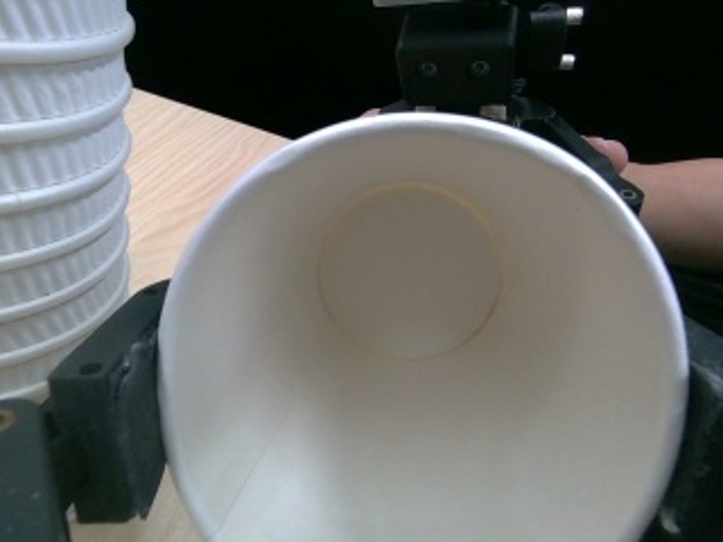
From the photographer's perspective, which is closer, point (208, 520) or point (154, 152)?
point (208, 520)

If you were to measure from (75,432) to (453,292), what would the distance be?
93 millimetres

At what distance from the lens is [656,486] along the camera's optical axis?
73 mm

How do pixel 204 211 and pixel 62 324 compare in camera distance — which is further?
pixel 204 211

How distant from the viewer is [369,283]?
0.132 meters

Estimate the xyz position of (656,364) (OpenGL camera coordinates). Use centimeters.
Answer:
(4.3, -1.4, -7.4)

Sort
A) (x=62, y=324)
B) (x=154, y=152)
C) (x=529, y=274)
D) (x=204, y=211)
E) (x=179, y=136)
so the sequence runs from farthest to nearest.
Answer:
(x=179, y=136)
(x=154, y=152)
(x=204, y=211)
(x=62, y=324)
(x=529, y=274)

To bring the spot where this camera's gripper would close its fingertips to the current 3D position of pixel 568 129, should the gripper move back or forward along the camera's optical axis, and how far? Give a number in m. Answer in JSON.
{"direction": "forward", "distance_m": 0.087}

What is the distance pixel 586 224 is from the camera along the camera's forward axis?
0.076 meters

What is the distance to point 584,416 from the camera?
87mm

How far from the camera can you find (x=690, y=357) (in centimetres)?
7.3

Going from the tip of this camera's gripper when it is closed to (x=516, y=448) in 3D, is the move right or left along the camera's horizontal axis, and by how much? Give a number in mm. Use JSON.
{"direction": "right", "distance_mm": 26}

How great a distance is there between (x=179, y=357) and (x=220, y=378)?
0.012 metres

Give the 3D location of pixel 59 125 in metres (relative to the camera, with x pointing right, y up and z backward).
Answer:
(-0.062, 0.030, -0.098)

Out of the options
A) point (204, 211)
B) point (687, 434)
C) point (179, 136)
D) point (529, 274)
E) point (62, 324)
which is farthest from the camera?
point (179, 136)

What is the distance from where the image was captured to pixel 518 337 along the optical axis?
112mm

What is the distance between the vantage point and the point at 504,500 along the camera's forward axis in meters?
0.090

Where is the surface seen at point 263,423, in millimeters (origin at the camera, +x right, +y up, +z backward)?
(-19, -30, -95)

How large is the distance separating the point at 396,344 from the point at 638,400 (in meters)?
0.069

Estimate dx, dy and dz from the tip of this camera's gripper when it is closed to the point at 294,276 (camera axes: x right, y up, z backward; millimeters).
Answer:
(-20, 6, -1)

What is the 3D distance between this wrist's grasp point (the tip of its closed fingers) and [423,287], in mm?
22

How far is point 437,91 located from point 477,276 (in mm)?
103

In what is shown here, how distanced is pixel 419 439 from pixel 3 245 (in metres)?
0.100

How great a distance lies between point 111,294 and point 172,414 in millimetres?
81

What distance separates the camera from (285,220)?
0.299ft

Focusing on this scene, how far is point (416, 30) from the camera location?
0.187 meters
